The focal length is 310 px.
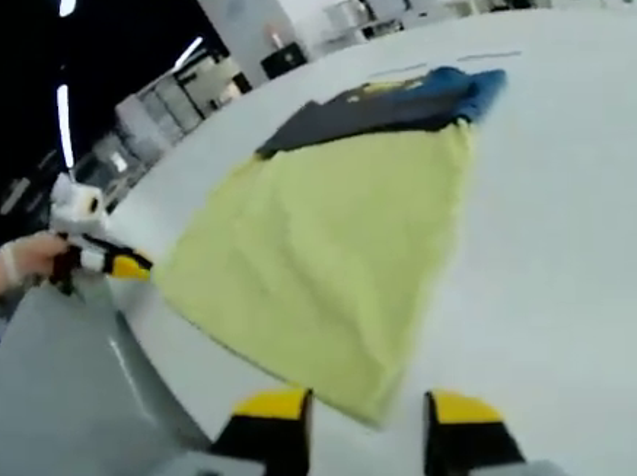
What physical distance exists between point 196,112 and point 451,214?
671.8cm

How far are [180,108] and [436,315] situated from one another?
263.68 inches

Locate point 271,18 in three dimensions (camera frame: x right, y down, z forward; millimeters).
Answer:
(-541, -2148, 2424)

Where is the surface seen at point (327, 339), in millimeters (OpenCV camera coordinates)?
(4, 58, 167)

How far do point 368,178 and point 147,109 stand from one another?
6.512 m

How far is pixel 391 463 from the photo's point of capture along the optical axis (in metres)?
0.105

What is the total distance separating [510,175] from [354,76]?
51.6 cm

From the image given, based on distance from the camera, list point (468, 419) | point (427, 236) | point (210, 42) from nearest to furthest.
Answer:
point (468, 419) → point (427, 236) → point (210, 42)

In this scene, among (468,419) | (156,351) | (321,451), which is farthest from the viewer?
(156,351)

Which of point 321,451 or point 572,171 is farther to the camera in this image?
point 572,171

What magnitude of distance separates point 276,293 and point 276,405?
12.8 cm

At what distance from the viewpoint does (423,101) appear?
308 mm

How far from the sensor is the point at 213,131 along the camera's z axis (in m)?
1.031

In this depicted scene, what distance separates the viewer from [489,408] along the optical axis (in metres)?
0.074

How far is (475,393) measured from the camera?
105 millimetres

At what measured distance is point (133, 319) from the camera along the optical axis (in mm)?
343

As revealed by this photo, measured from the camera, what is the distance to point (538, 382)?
0.090m

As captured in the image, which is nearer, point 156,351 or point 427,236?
point 427,236

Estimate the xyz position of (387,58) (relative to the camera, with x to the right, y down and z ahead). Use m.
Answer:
(0.142, -0.413, 0.602)

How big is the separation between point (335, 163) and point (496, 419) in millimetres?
268

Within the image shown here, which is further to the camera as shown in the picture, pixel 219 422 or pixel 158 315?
pixel 158 315

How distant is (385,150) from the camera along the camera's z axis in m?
0.274

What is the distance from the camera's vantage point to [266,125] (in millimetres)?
624
